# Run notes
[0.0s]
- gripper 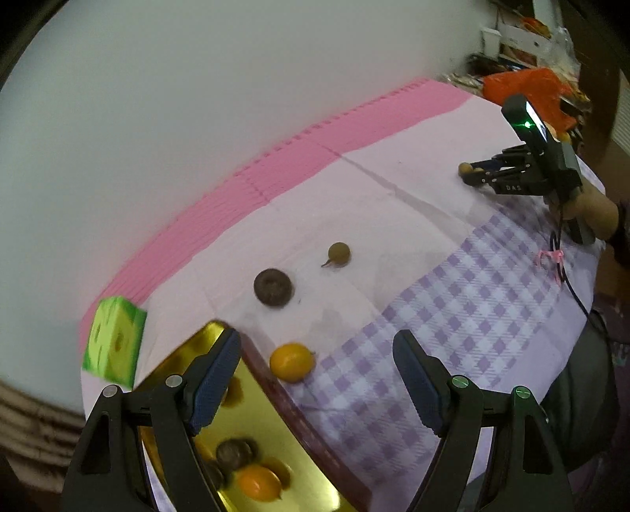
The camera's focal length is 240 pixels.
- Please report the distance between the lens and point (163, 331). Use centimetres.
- around 29.3cm
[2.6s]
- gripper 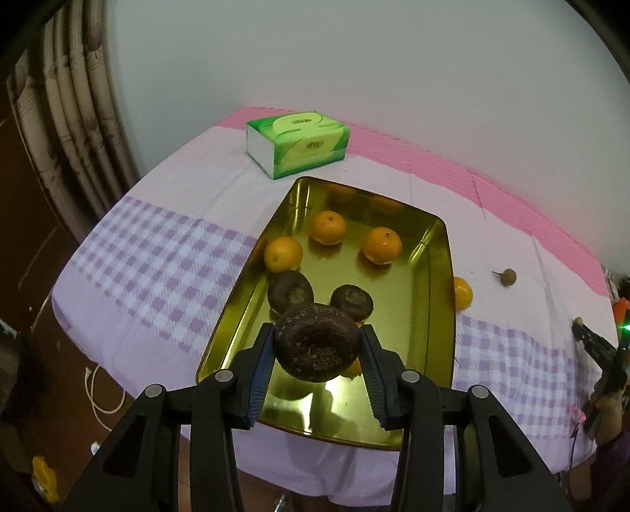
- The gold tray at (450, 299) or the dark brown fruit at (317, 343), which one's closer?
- the dark brown fruit
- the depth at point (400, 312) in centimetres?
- around 22.8cm
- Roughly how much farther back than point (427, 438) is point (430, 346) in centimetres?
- around 15.6cm
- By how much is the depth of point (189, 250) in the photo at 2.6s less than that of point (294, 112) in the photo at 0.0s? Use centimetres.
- 19.2cm
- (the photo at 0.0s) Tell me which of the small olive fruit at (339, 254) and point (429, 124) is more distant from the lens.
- point (429, 124)
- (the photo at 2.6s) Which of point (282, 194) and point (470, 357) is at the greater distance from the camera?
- point (282, 194)
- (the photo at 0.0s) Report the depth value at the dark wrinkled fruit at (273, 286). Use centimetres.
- around 25.5cm
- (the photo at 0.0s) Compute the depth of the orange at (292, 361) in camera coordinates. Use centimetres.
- around 20.2cm
